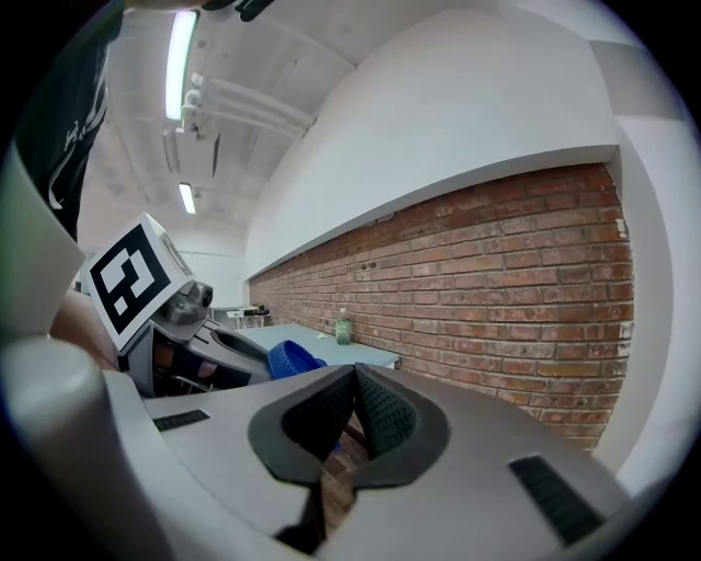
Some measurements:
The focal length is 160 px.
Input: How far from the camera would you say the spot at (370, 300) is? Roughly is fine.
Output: 89 centimeters
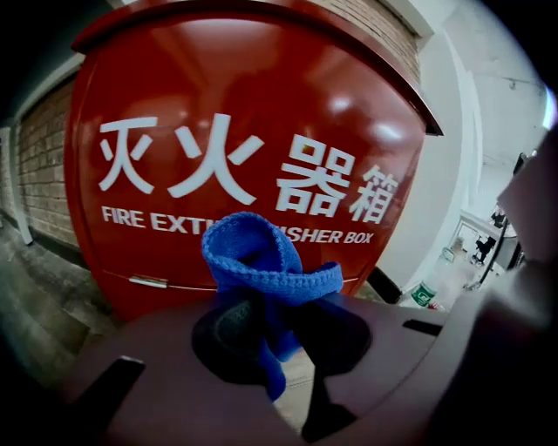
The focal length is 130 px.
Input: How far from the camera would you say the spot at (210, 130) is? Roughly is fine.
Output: 17 centimeters
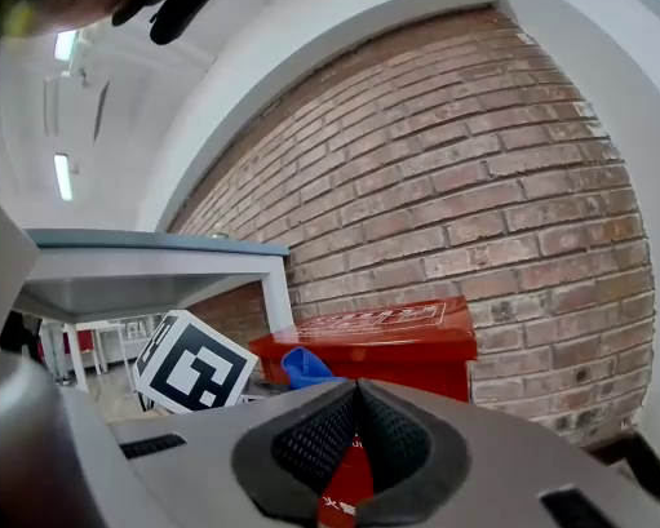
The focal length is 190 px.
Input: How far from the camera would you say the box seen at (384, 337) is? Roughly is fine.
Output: 21 centimeters
